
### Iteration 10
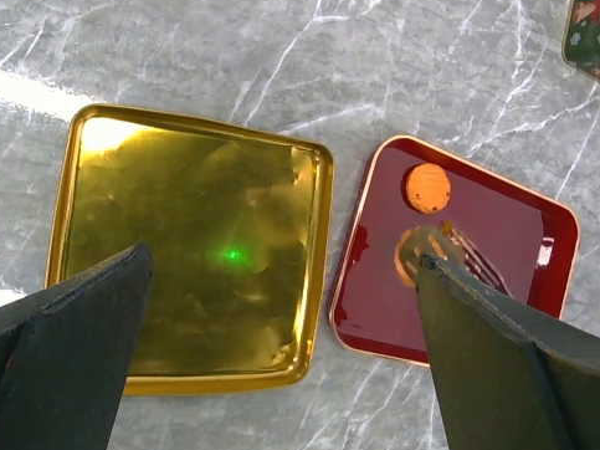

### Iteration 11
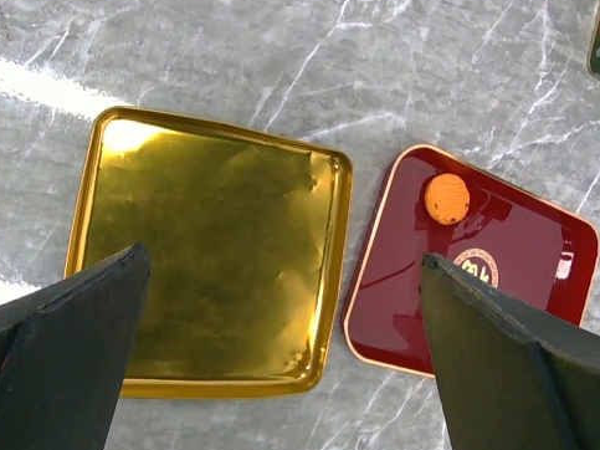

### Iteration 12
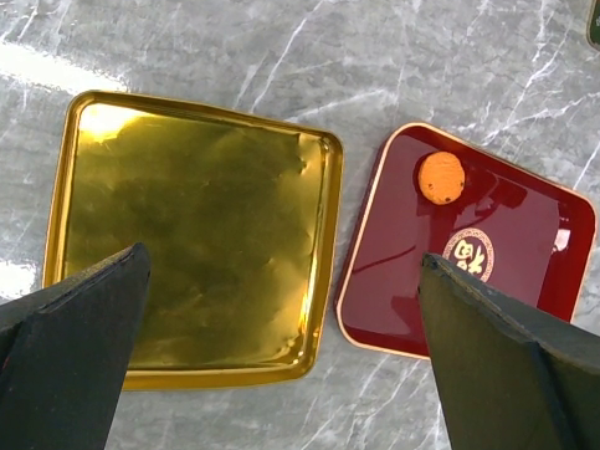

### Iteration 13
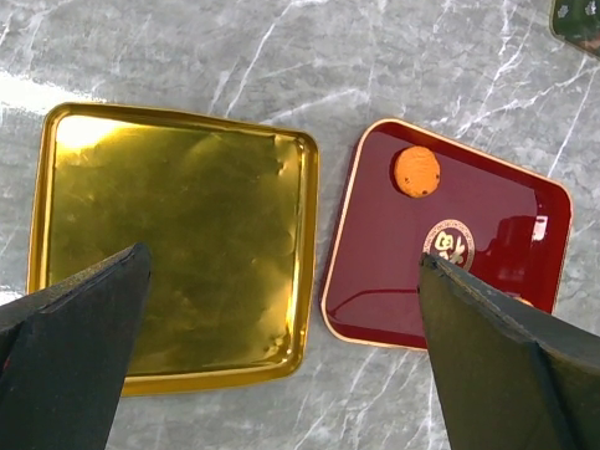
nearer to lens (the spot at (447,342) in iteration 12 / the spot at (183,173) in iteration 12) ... spot at (447,342) in iteration 12
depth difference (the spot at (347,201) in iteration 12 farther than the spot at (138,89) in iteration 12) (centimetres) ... 6
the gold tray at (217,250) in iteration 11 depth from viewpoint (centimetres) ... 33
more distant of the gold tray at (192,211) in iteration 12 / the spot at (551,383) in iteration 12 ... gold tray at (192,211) in iteration 12
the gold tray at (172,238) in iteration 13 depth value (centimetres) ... 32
